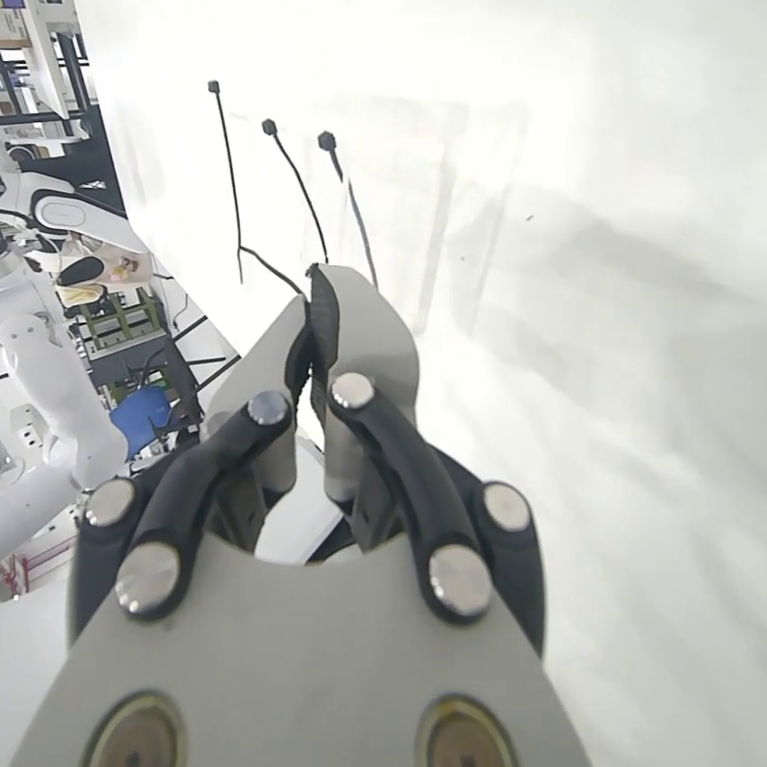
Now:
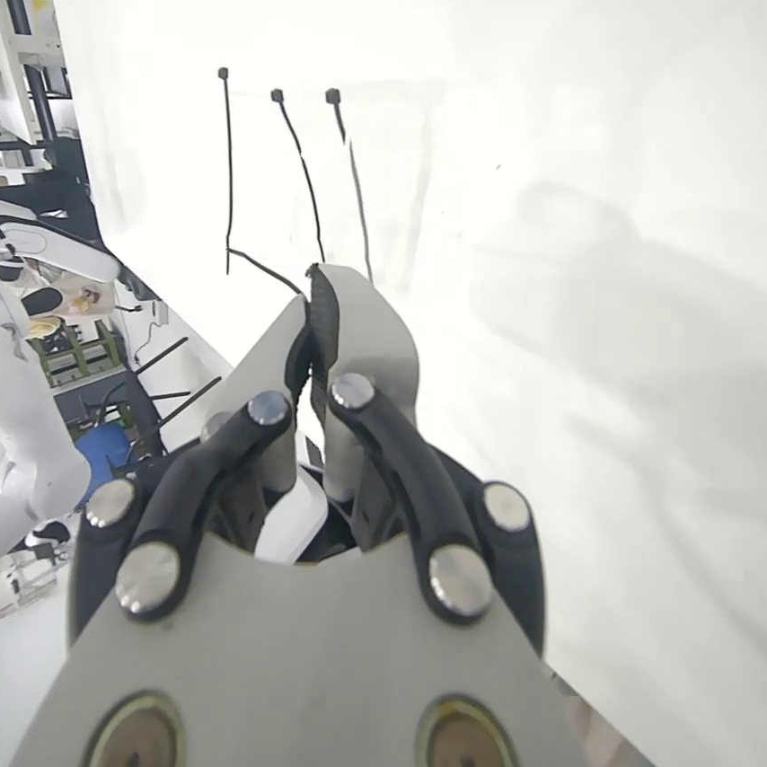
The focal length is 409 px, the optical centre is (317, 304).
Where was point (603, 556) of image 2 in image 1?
[619, 648]
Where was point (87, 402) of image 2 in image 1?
[130, 366]
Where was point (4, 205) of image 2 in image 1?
[44, 178]
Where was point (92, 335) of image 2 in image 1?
[134, 300]
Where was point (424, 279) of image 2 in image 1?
[434, 325]
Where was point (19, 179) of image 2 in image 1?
[58, 149]
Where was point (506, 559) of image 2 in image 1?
on the gripper
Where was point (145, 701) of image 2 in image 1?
on the gripper
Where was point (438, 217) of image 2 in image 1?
[450, 262]
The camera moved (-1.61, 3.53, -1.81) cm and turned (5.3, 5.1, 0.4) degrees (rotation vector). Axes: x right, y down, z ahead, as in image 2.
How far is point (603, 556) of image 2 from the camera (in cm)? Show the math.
In image 1: (619, 648)
Lens distortion: small
Corrected for the turn = (619, 648) rotated by (-5.3, -5.1, -0.4) degrees = (591, 691)
Parallax in y = 691 − 556 = 135 px
Pixels from centre = 691 − 304 = 387 px
Depth = (focal length × move down − pixels from centre × move ahead) / parallax = (409 × 3.53 − 387 × (-1.81)) / 135 = (1443.77 − (-700.47)) / 135 = 2144.24 / 135 = 15.9 cm
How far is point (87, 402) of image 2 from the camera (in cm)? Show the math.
In image 1: (130, 366)
Lens distortion: small
Corrected for the turn = (130, 366) rotated by (-5.3, -5.1, -0.4) degrees = (80, 411)
Parallax in y = 411 − 402 = 9 px, too small to triangulate
Depth ≈ 271.8 cm
